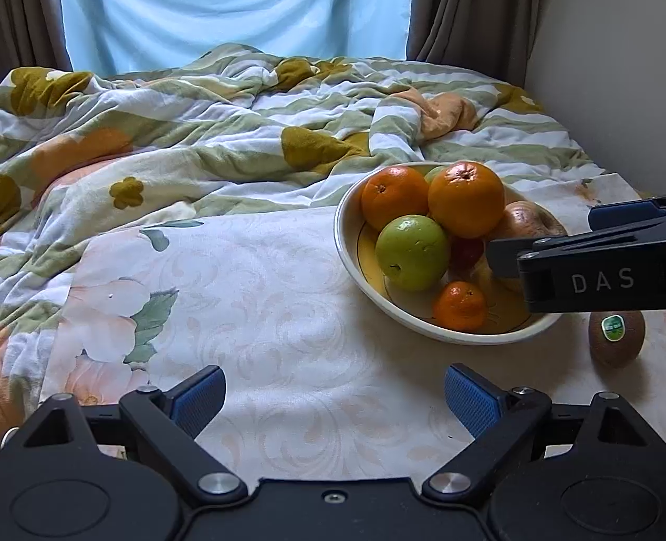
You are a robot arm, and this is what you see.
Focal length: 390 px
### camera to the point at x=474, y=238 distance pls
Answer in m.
0.267 metres

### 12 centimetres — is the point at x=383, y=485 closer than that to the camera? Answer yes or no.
Yes

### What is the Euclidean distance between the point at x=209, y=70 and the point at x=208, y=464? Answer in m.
1.149 metres

